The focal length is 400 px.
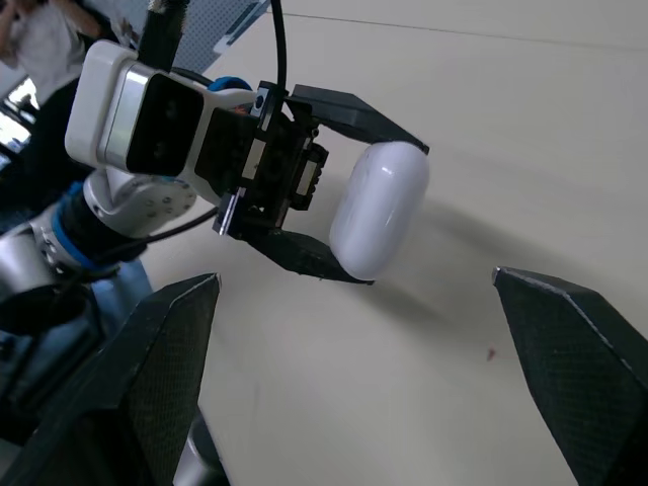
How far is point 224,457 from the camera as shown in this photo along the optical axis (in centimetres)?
27.2

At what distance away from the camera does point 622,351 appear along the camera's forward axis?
0.201ft

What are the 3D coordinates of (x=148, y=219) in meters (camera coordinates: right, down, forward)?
(-0.130, -0.019, 0.289)

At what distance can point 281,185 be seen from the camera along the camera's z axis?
0.670 feet

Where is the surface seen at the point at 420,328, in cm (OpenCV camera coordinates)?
(5.6, 5.0, 23.7)

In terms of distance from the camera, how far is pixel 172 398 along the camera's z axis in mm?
71

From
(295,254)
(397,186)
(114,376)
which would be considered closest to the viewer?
(114,376)

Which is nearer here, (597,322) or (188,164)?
(597,322)

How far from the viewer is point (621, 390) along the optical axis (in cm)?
6.1

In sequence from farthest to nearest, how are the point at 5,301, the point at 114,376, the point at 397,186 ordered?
the point at 5,301 > the point at 397,186 > the point at 114,376

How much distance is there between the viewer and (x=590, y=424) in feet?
0.218

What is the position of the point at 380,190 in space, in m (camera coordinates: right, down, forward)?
(0.019, -0.020, 0.143)

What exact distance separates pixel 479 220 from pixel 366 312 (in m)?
0.094

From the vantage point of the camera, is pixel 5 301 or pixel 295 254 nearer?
pixel 295 254

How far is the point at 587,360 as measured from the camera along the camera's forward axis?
6.7 cm

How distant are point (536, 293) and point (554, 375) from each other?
0.018 m

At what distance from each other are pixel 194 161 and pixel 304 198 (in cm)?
6.2

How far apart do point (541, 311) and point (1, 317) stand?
36.9 cm

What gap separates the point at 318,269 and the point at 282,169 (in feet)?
0.182

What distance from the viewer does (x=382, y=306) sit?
25.9 cm

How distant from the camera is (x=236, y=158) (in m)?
0.189

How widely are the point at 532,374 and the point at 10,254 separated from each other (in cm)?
35.8

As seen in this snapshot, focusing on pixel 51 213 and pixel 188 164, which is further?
pixel 51 213
